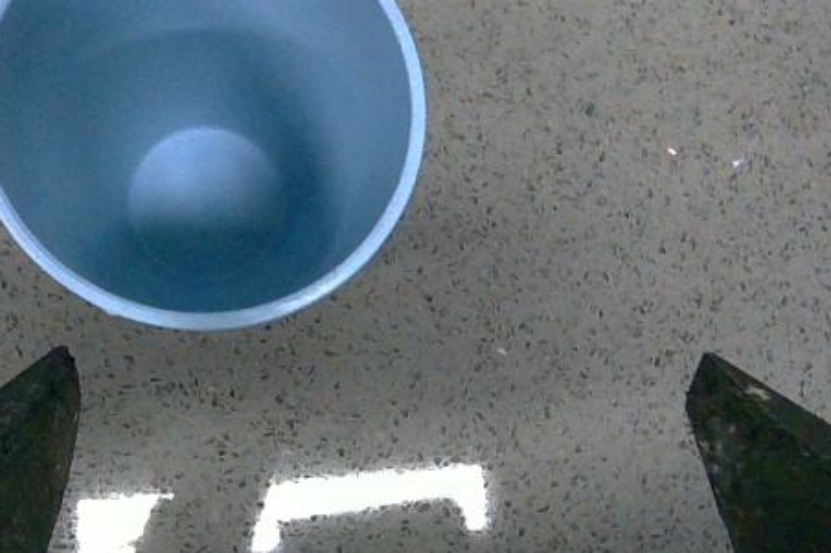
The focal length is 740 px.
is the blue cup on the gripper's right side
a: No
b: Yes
a: No
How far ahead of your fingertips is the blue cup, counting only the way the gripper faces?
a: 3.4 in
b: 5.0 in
b: 5.0 in
